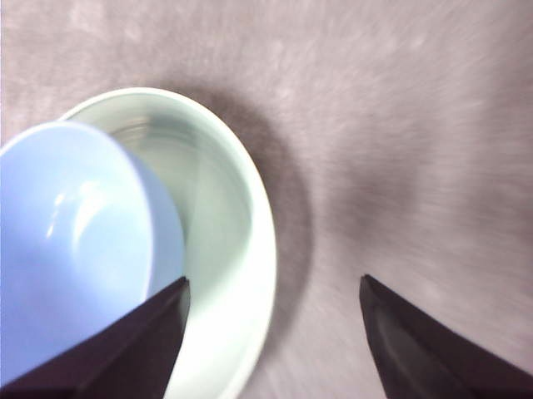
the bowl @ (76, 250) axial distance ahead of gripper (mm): 101
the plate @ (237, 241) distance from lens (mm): 200
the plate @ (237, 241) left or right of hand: left
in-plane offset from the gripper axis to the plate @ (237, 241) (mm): left 20; down 22
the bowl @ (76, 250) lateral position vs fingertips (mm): left 122
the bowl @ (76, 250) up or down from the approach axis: down
